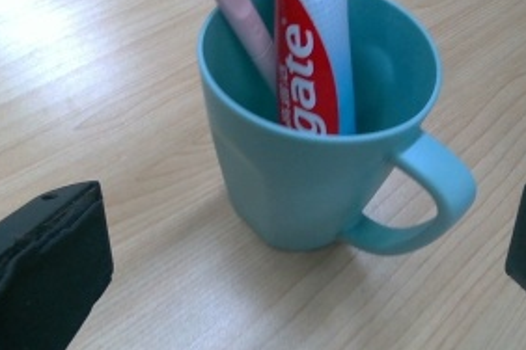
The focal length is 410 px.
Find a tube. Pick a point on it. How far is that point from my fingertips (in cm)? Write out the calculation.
Where the fingertips would meet: at (319, 208), depth ≈ 11.2 cm
Tube: at (312, 54), depth ≈ 13.9 cm
Ahead = object depth − fingertip depth = 13.9 − 11.2 = 2.7 cm
Right of the fingertips ≈ 0.0 cm
Down from the fingertips ≈ -5.2 cm
Straight-line distance = √(ahead² + right² + down²) = √(2.7² + 0.0² + (-5.2)²) = 5.9 cm
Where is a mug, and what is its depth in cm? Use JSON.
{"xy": [318, 164], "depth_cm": 13.3}
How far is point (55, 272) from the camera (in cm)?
7.2
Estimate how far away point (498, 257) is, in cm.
21.8
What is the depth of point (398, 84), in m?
0.172
